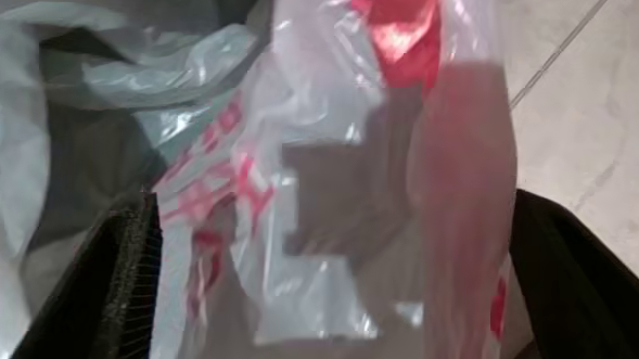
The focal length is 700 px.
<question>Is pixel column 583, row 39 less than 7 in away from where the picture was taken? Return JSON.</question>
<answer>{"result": false}</answer>
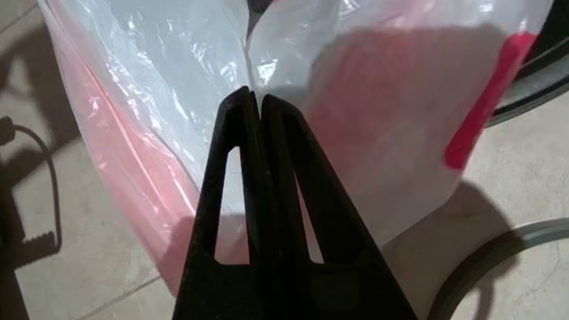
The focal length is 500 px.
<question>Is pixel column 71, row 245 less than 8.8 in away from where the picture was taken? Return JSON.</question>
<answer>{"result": false}</answer>
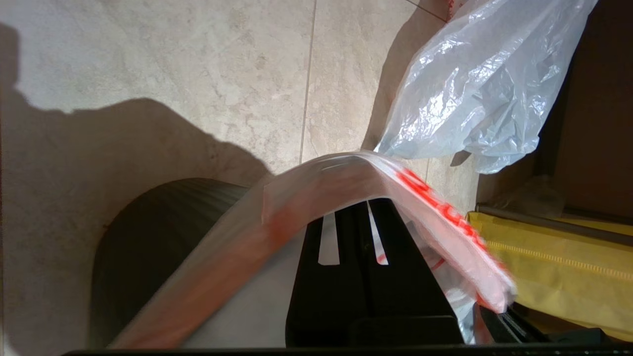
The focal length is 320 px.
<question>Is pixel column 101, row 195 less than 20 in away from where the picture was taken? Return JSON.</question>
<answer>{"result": true}</answer>
